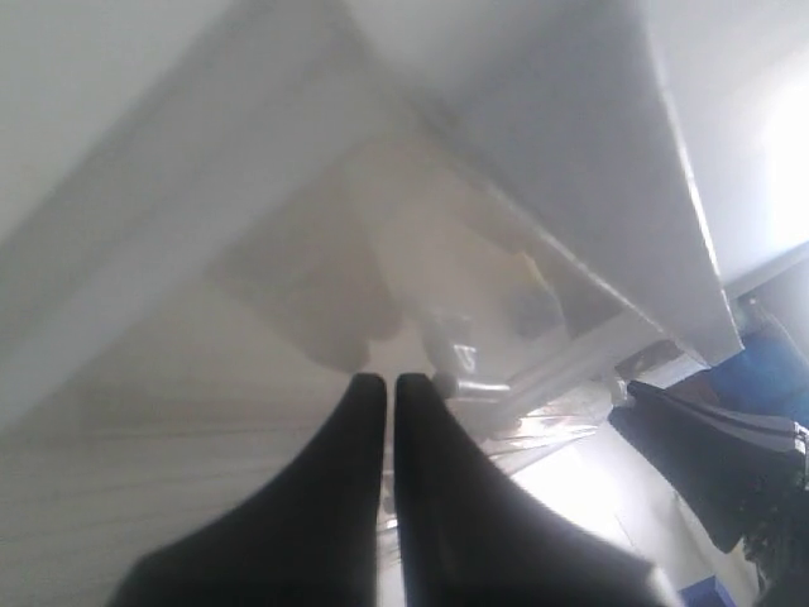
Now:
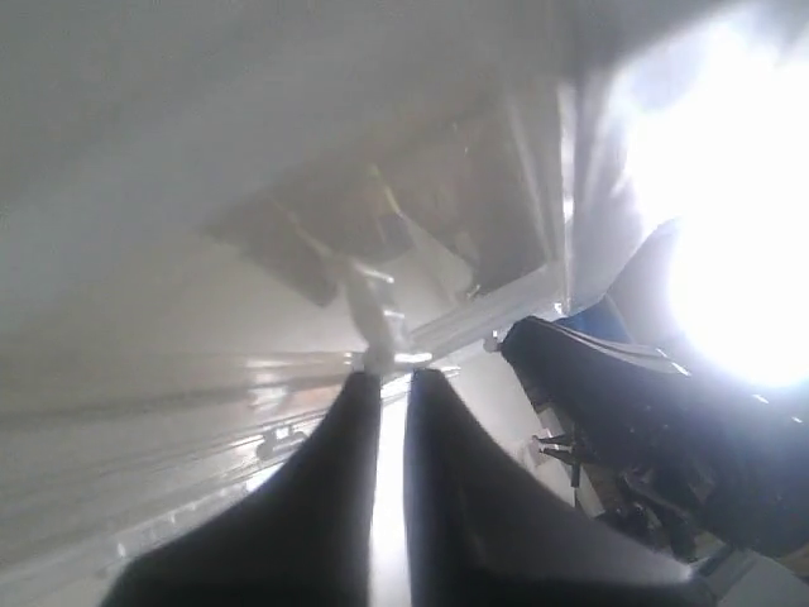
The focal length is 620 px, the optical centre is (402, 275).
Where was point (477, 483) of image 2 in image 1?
on the gripper
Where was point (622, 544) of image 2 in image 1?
on the gripper
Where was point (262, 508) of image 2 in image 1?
on the gripper
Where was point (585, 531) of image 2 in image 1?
on the gripper
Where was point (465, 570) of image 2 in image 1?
on the gripper
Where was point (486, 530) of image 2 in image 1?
on the gripper
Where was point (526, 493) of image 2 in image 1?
on the gripper
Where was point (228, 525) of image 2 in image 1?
on the gripper
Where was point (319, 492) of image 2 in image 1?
on the gripper
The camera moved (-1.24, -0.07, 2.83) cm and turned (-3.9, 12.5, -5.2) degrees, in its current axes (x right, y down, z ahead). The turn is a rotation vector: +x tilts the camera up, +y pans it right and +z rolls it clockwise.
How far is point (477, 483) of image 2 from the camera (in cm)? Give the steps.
In image 1: it moves with the camera, so can't triangulate
Depth ≈ 7.7 cm
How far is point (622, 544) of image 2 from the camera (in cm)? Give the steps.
In image 1: it moves with the camera, so can't triangulate
Depth ≈ 6.2 cm
